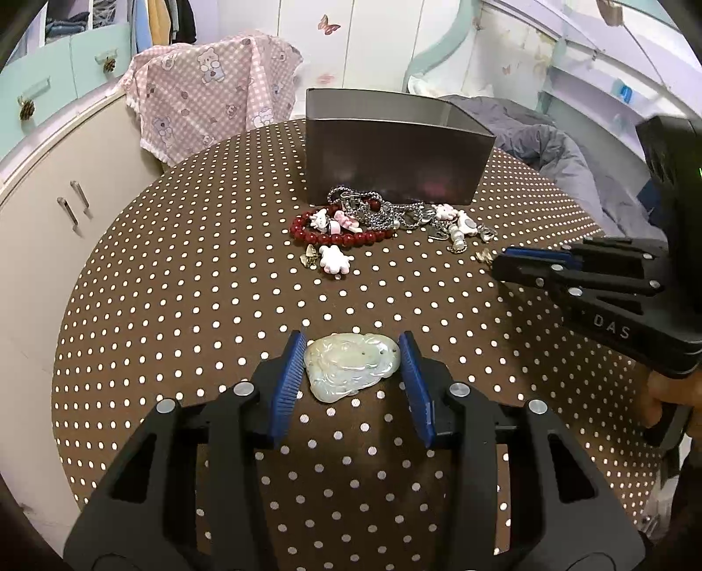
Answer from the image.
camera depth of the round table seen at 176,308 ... 12.9cm
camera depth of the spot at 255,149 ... 25.2cm
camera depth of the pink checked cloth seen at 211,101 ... 67.9cm
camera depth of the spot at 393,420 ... 10.6cm
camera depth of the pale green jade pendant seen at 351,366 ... 11.2cm
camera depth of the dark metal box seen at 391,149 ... 16.9cm
